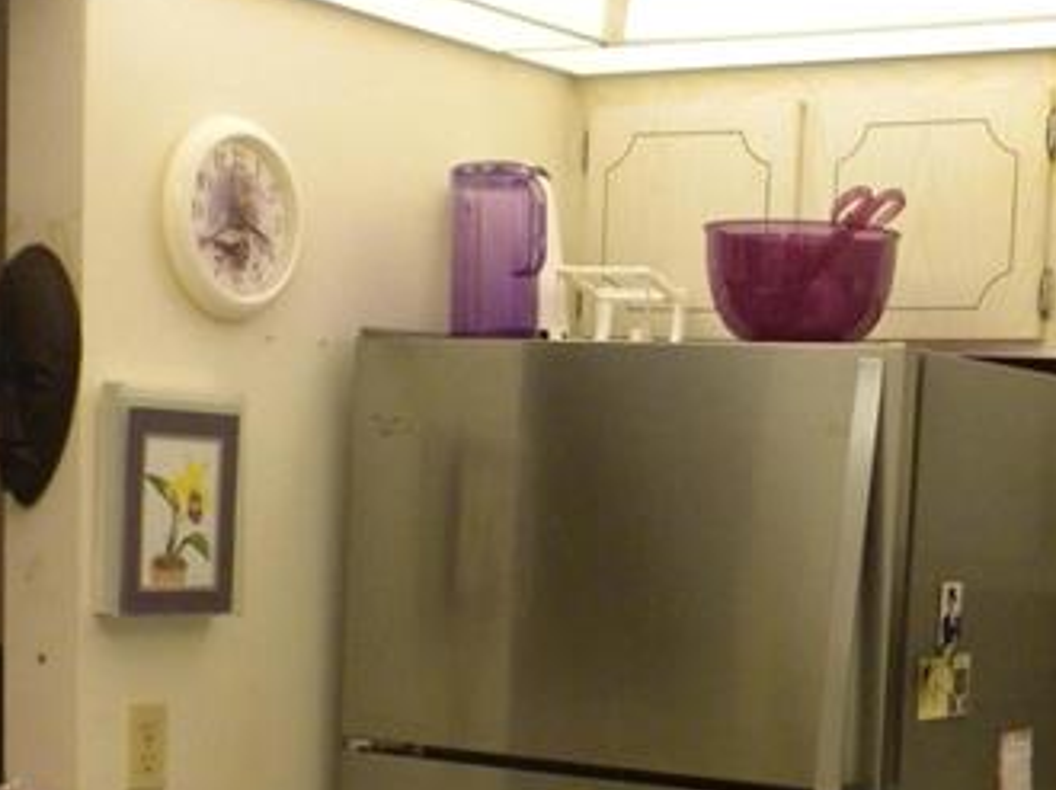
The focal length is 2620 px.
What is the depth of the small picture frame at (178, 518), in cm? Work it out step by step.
Opposite edges: (167, 396), (167, 618)
True size ≈ 28.3 cm
Size in the image = 618 − 396 = 222 px
Distance = focal length × true size ÷ size in the image = 2620 × 28.3 ÷ 222 = 334.0 cm
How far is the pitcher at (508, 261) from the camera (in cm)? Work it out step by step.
Opposite edges: (502, 160), (502, 339)
True size ≈ 25.1 cm
Size in the image = 339 − 160 = 179 px
Distance = focal length × true size ÷ size in the image = 2620 × 25.1 ÷ 179 = 367.4 cm
